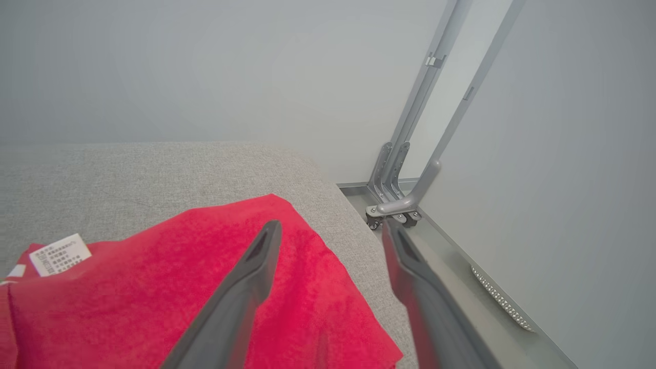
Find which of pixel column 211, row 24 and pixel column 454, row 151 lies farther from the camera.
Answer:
pixel column 454, row 151
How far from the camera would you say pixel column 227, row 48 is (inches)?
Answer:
19.5
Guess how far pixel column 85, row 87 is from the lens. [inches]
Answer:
17.6
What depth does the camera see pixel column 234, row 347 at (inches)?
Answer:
2.4
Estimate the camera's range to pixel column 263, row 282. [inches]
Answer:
3.2
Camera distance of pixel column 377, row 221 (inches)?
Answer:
30.6
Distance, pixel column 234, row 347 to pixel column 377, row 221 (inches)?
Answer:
29.1
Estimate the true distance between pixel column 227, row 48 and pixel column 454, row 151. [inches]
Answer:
23.6
